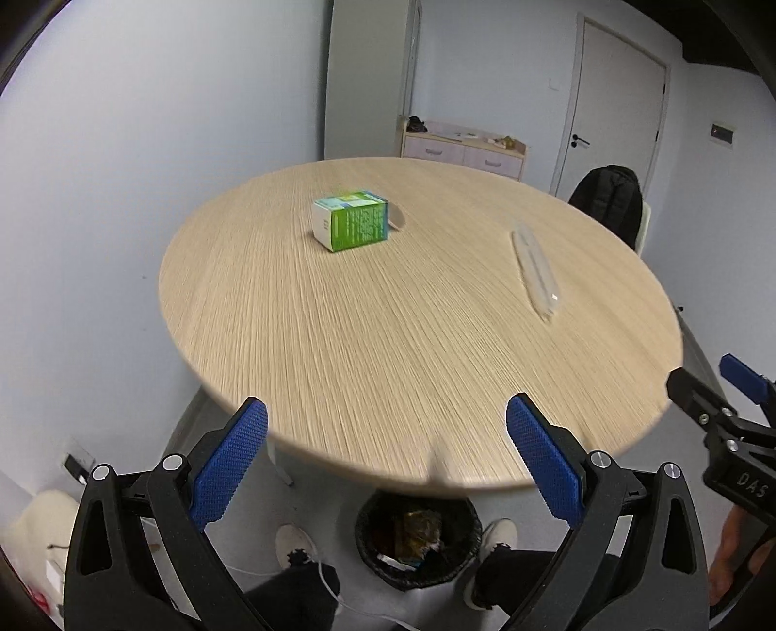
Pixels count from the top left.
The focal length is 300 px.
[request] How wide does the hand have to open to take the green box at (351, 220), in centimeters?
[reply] 8.4 centimeters
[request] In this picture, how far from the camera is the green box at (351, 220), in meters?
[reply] 0.298 meters
